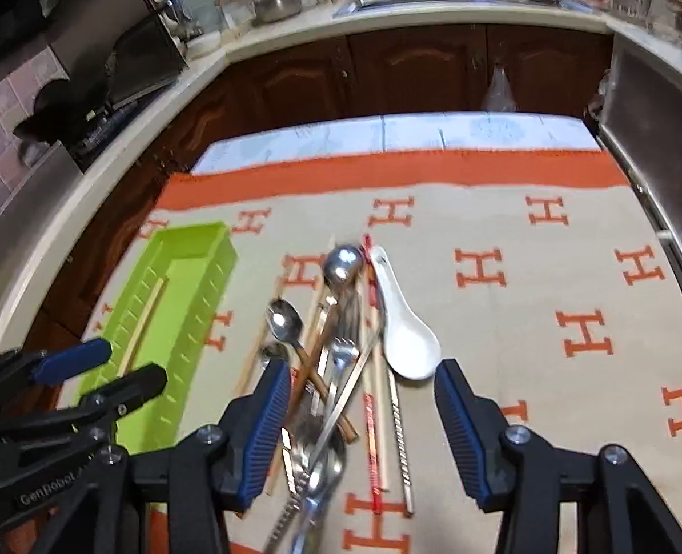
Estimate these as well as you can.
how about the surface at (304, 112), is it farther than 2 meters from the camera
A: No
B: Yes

A

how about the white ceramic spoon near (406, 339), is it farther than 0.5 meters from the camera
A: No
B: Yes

A

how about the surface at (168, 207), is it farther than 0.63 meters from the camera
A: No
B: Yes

A

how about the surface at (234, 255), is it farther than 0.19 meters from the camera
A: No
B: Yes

B

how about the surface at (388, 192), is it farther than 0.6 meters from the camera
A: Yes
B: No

B

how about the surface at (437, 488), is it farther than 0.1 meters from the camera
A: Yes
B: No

A

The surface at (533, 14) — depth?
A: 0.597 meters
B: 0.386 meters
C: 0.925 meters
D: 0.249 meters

A

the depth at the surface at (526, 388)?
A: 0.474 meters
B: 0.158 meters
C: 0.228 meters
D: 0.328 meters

C

